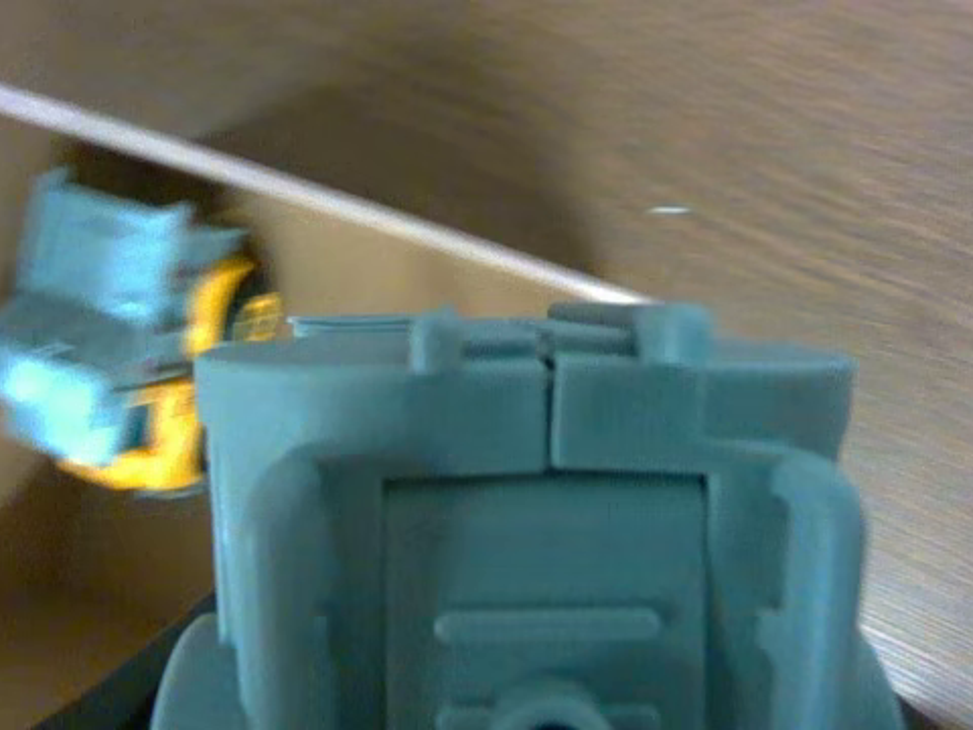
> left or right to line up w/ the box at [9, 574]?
Easy: left.
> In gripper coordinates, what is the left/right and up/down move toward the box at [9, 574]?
You'd move 17.5cm to the left and 10.6cm down.
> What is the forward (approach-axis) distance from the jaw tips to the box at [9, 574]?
Roughly 12.0cm.
